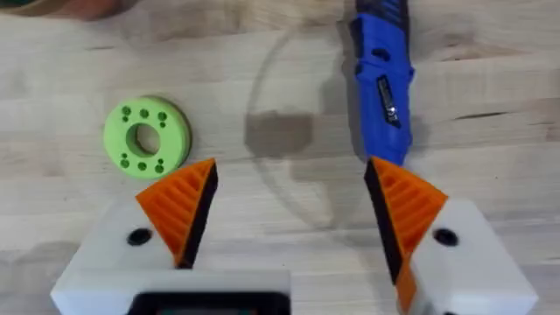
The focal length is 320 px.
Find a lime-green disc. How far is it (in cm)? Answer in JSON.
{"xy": [149, 110], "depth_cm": 33.1}
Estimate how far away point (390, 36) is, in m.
0.28
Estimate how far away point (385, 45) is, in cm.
28.6
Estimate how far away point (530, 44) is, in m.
0.31
